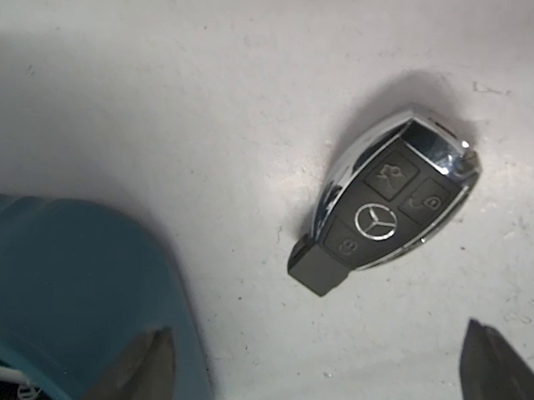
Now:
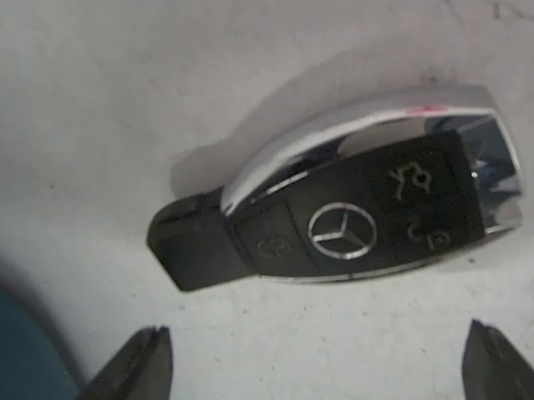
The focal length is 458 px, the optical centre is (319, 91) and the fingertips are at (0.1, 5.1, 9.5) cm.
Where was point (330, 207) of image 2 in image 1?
[366, 206]
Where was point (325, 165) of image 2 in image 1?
[361, 175]
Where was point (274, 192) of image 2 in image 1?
[336, 202]
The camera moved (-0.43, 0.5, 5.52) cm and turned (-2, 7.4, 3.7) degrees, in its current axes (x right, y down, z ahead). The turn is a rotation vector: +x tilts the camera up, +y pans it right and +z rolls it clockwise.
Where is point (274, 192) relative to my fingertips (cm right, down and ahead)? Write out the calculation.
Same point in image 1: (336, 202)
Lens distortion: small, but non-square pixels can throw off triangulation
Depth by eye ≈ 8.8 cm
Right of the camera = (x - centre x) * depth / focal length = (274 - 319) * 8.8 / 458 = -0.9 cm
Down from the camera = (y - centre y) * depth / focal length = (192 - 91) * 8.8 / 458 = 1.9 cm
From the fingertips = (right, down, depth) - fingertips = (-0.9, 1.9, 8.8) - (0.1, 5.1, 9.5) = (-1.0, -3.2, -0.7) cm
Between the fingers? no
